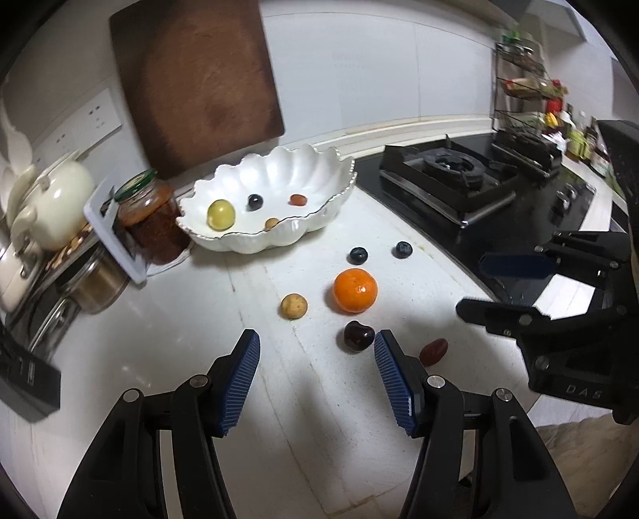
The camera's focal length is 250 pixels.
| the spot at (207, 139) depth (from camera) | 0.372 m |
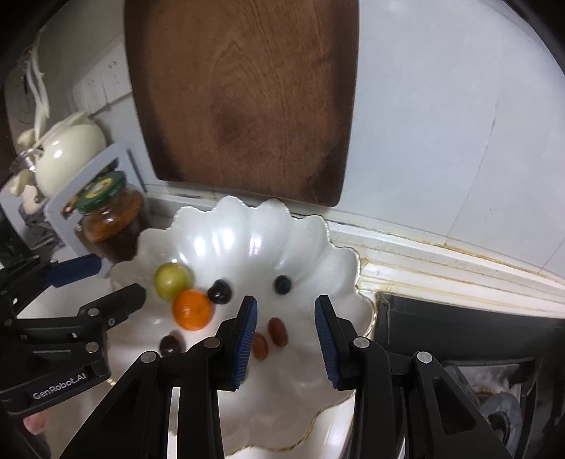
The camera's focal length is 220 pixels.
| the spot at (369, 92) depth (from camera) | 0.152 m |
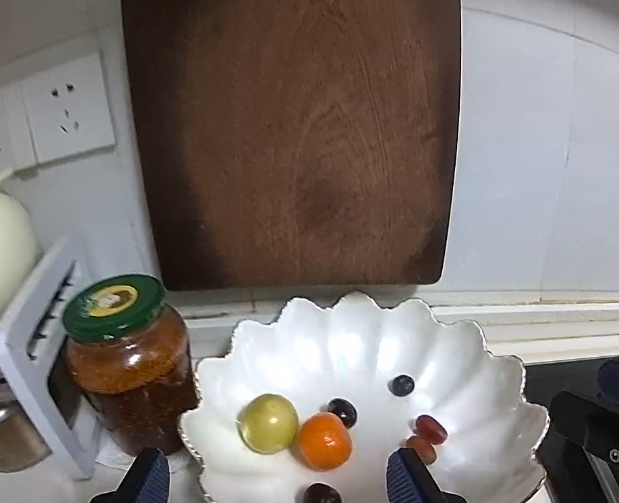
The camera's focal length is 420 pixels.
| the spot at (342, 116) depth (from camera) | 0.331 m |
